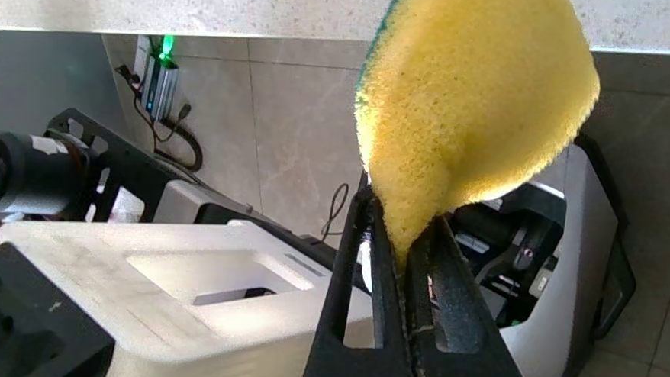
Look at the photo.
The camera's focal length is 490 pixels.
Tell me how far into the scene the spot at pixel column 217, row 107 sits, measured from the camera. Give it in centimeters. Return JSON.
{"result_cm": 167.3}
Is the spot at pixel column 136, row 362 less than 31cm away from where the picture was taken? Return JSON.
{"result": true}
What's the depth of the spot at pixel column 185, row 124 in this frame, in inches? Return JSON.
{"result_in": 70.2}
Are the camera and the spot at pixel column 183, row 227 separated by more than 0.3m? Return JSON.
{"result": true}
